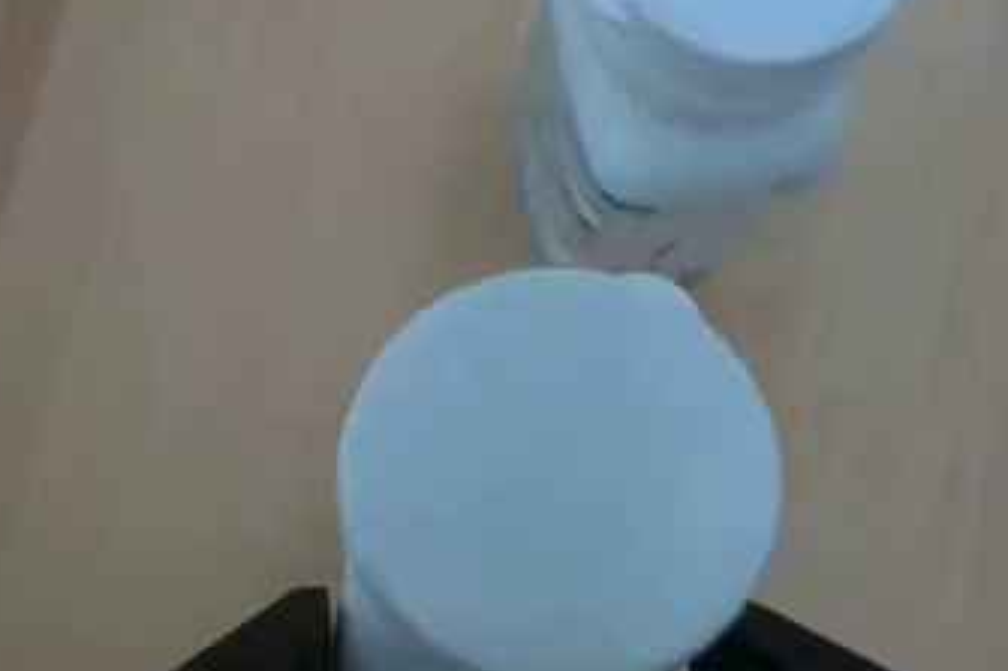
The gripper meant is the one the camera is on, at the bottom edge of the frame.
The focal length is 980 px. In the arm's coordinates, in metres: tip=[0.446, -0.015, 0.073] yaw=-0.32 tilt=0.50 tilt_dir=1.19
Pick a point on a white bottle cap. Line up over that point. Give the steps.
White bottle cap: pixel (558, 440)
Going straight down, the gripper lands at: (529, 645)
Error right in the picture: about -0.001 m
Error up in the picture: about 0.018 m
Picture right, in the arm's axes = (cos(yaw), sin(yaw)) = (cos(-0.32), sin(-0.32)) = (0.949, -0.315)
Picture up, in the arm's axes = (-sin(yaw), cos(yaw)) = (0.315, 0.949)
Move = error right * picture right + error up * picture up = -0.001 * (0.949, -0.315) + 0.018 * (0.315, 0.949) = (0.005, 0.017) m
New position = tip + move = (0.446, -0.015) + (0.005, 0.017) = (0.451, 0.002) m
Distance to move = sqrt(0.005^2 + 0.017^2) = 0.018 m
Lined up to begin with (within 0.02 m)? 0.018 < 0.02, so yes
